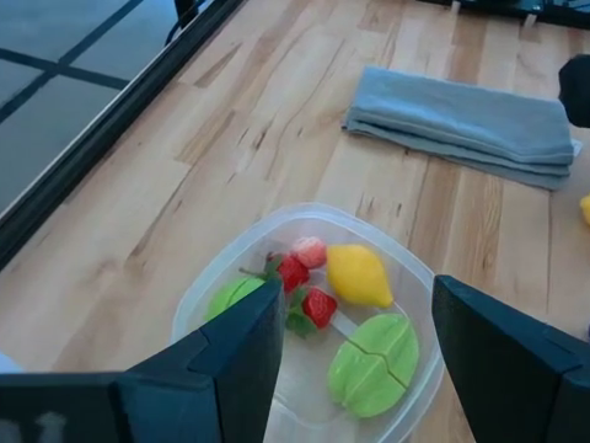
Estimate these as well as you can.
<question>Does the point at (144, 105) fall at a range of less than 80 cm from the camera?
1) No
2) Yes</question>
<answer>2</answer>
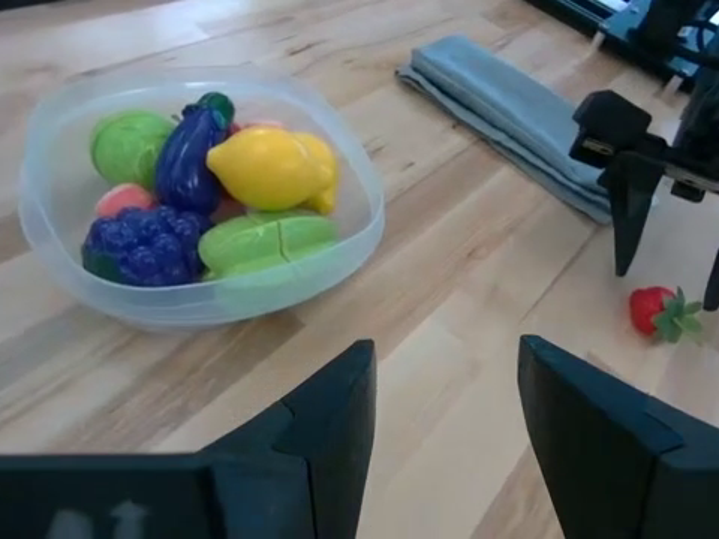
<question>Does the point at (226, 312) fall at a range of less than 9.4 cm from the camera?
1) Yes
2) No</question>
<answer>2</answer>
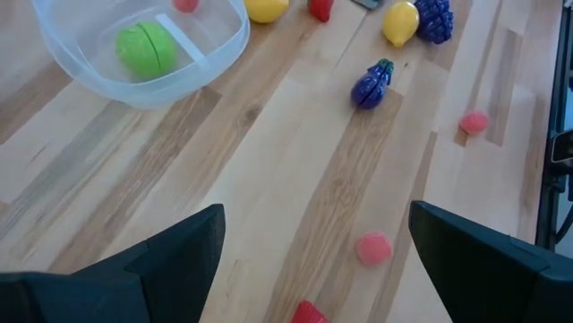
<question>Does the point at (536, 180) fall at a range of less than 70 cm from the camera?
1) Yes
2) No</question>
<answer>1</answer>
